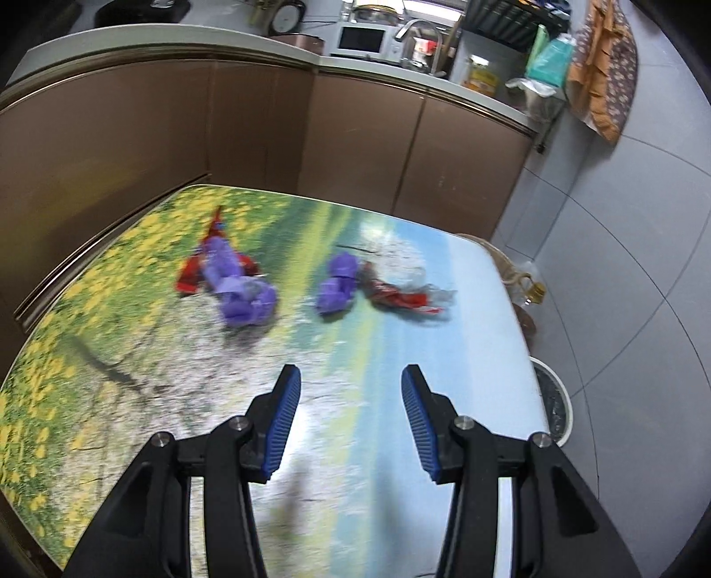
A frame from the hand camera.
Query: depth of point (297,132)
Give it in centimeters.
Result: Around 93.0 centimeters.
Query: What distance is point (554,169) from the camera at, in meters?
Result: Around 0.660 meters.
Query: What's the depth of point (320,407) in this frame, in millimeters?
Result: Around 195 millimeters.
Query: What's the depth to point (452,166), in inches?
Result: Around 36.9 inches.
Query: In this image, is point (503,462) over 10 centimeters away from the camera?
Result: No.
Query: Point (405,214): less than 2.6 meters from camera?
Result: Yes.
